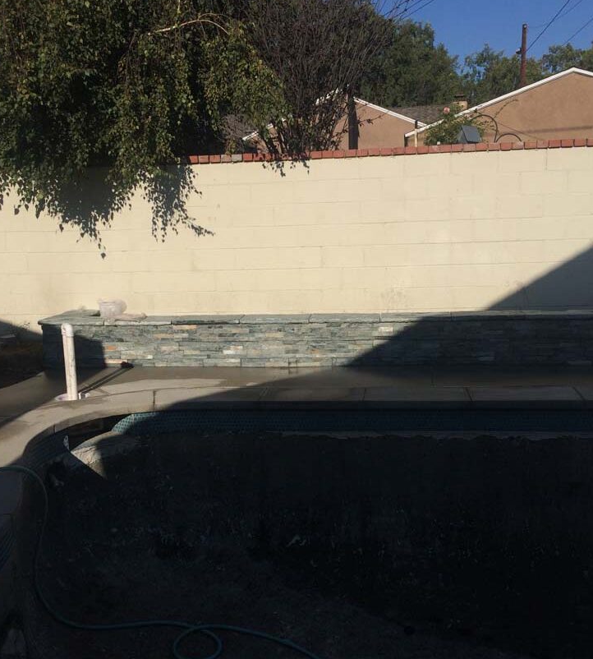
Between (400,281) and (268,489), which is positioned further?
(400,281)

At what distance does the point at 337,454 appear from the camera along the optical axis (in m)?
6.54

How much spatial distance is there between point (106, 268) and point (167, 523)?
426cm

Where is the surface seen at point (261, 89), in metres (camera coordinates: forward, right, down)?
(8.67, -0.43, -2.97)

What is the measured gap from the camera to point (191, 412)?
6846 mm

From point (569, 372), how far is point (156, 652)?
17.2 ft

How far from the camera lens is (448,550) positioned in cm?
618

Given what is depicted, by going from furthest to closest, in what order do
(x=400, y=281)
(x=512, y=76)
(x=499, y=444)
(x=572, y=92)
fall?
(x=512, y=76) > (x=572, y=92) > (x=400, y=281) > (x=499, y=444)

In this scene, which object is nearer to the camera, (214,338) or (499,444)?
(499,444)

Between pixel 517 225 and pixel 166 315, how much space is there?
15.3ft

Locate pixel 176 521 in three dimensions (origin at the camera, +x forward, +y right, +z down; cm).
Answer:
(635, -109, 174)

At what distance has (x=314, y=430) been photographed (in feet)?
22.0

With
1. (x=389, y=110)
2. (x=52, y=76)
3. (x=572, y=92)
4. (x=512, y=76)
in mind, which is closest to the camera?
(x=52, y=76)

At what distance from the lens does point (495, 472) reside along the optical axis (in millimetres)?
6345

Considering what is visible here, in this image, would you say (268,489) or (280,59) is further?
(280,59)

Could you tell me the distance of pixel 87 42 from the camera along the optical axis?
25.9 feet

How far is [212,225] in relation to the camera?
914cm

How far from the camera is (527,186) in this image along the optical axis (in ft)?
27.9

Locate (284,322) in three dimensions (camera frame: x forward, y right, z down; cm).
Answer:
(845, -14, -8)

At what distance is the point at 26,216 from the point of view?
9.51m

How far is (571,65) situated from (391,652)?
6377cm

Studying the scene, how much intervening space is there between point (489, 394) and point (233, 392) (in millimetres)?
2583

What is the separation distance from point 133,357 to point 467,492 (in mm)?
4524
